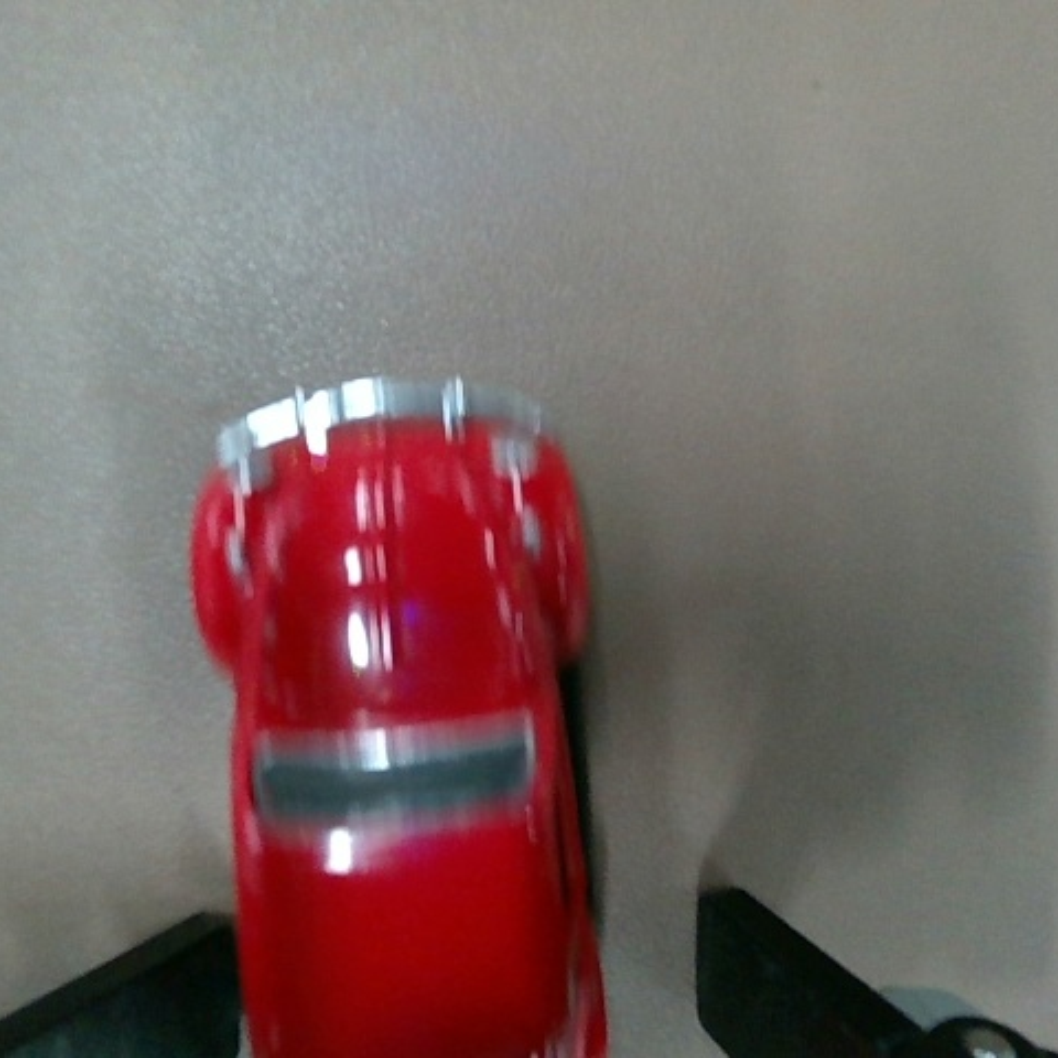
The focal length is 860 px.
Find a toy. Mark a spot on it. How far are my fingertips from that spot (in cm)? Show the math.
Where the fingertips would meet: pixel (477, 861), depth ≈ 16.4 cm
Toy: pixel (389, 578), depth ≈ 10.2 cm
Forward = object depth - fingertip depth = 10.2 - 16.4 = -6.2 cm
Right of the fingertips ≈ -0.7 cm
Down from the fingertips ≈ -5.7 cm
Straight-line distance = √(forward² + right² + down²) = √((-6.2)² + (-0.7)² + (-5.7)²) = 8.5 cm
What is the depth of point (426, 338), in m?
0.11
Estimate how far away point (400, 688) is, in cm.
10.2
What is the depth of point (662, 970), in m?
0.13
